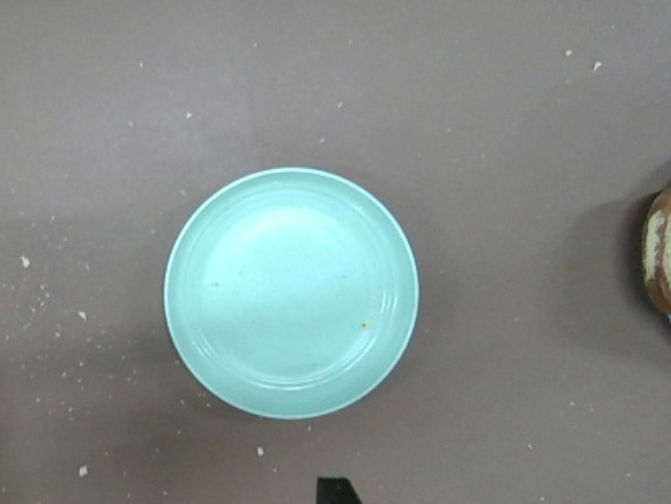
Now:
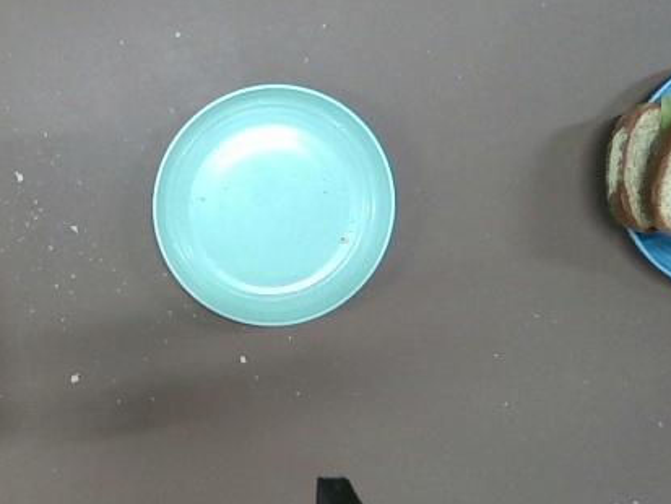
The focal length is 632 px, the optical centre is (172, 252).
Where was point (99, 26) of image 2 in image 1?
[108, 108]
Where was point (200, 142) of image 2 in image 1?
[213, 226]
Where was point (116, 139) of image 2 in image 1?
[125, 222]
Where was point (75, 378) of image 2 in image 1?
[83, 470]
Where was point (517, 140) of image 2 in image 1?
[545, 220]
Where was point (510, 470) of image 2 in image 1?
out of view
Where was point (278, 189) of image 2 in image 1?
[295, 273]
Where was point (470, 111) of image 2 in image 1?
[494, 191]
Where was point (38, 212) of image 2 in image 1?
[44, 297]
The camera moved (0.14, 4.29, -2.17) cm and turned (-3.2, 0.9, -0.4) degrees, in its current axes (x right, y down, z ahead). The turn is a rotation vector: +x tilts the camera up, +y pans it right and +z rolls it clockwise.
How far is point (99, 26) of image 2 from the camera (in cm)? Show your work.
Match in image 1: (108, 108)
Lens distortion: small
Corrected for the turn = (108, 108) rotated by (3.2, -0.9, 0.4) degrees = (98, 70)
Shift in y = 70 - 26 = 44 px
Pixels from centre = 70 - 252 = -182 px
Depth = (focal length · move down - pixels from centre · move ahead) / shift = (632 · 4.29 - (-182) · (-2.17)) / 44 = (2711.28 - 394.94) / 44 = 2316.34 / 44 = 52.6 cm
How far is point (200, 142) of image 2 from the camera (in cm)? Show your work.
Match in image 1: (213, 226)
Lens distortion: small
Corrected for the turn = (213, 226) rotated by (3.2, -0.9, 0.4) degrees = (203, 191)
Shift in y = 191 - 142 = 49 px
Pixels from centre = 191 - 252 = -61 px
Depth = (focal length · move down - pixels from centre · move ahead) / shift = (632 · 4.29 - (-61) · (-2.17)) / 49 = (2711.28 - 132.37) / 49 = 2578.91 / 49 = 52.6 cm
